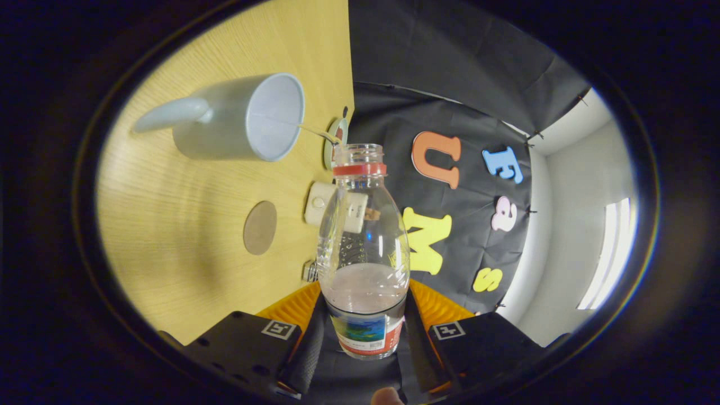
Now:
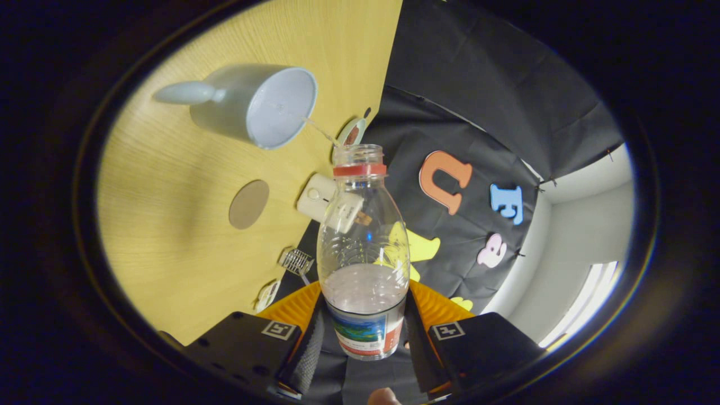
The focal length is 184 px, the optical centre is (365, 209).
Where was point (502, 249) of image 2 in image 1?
[512, 210]
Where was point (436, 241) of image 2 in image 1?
[447, 218]
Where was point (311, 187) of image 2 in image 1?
[315, 197]
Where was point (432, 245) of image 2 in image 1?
[444, 223]
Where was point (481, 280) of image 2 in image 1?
[503, 246]
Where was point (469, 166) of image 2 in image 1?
[456, 139]
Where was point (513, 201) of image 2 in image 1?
[508, 162]
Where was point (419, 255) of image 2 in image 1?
[435, 235]
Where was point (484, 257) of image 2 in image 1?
[498, 222]
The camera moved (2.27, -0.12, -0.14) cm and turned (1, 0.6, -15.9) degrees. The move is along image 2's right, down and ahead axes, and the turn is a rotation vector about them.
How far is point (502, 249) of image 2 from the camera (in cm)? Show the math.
Match in image 1: (512, 210)
Lens distortion: too large to triangulate
Estimated depth ~ 98.3 cm
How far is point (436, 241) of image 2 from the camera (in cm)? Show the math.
Match in image 1: (447, 218)
Lens distortion: small
With the camera's turn undone = (447, 218) rotated by (-1, -0.6, 15.9) degrees = (439, 243)
Disparity in x = 439 - 436 = 3 px, too small to triangulate
Estimated depth ~ 90.1 cm
